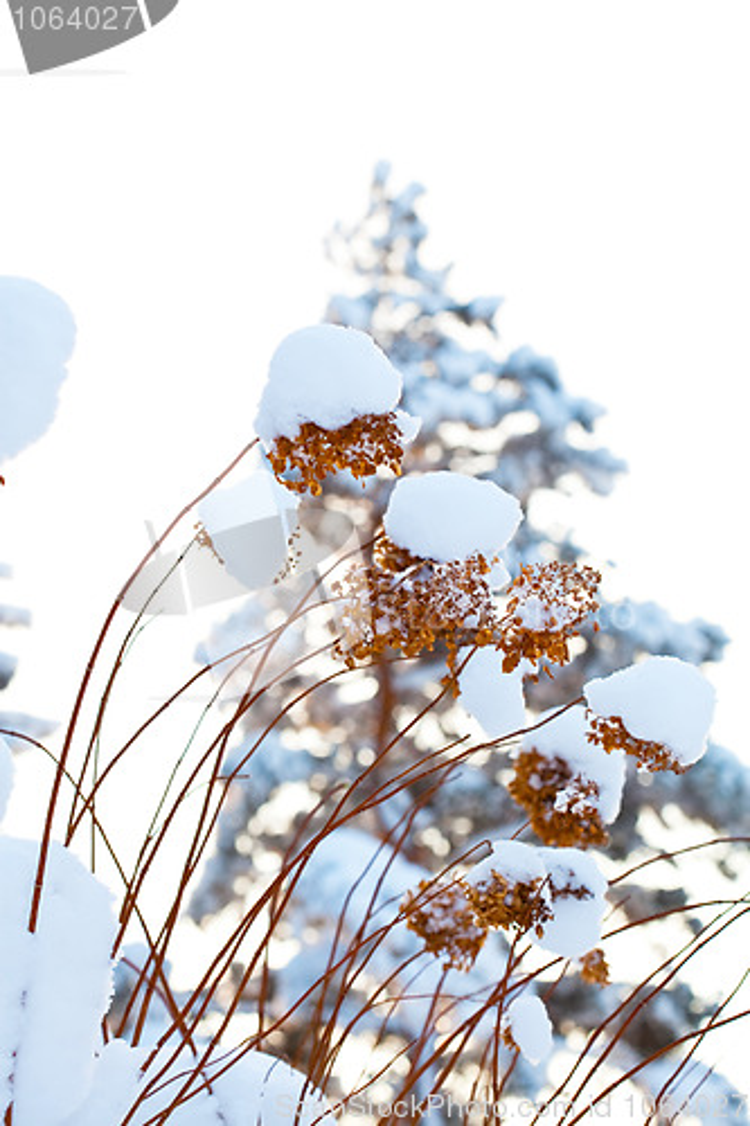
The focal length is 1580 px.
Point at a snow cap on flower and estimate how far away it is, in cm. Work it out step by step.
Pixel: (332, 406)
Opposite edges: (318, 492), (323, 325)
Apparent span = √((323 − 318)² + (492 − 325)²) = 167 px
True span ≈ 17.1 cm
Depth = focal length × true span / apparent span = 1580 × 17.1 / 167 = 161.8 cm
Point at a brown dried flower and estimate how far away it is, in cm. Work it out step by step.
Pixel: (415, 604)
Opposite edges: (343, 611), (492, 597)
Apparent span = √((492 − 343)² + (611 − 597)²) = 150 px
True span ≈ 15.8 cm
Depth = focal length × true span / apparent span = 1580 × 15.8 / 150 = 166.4 cm
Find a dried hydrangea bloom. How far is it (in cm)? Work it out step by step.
Pixel: (431, 570)
Opposite edges: (352, 663), (489, 483)
Apparent span = √((489 − 352)² + (663 − 483)²) = 226 px
True span ≈ 24.2 cm
Depth = focal length × true span / apparent span = 1580 × 24.2 / 226 = 169.2 cm
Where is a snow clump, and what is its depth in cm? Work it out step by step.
Pixel: (451, 516)
Opposite edges: (386, 514), (521, 519)
Apparent span = √((521 − 386)² + (519 − 514)²) = 135 px
True span ≈ 14.6 cm
Depth = focal length × true span / apparent span = 1580 × 14.6 / 135 = 170.9 cm
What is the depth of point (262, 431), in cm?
163.2
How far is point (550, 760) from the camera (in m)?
1.983
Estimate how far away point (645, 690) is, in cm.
177.2
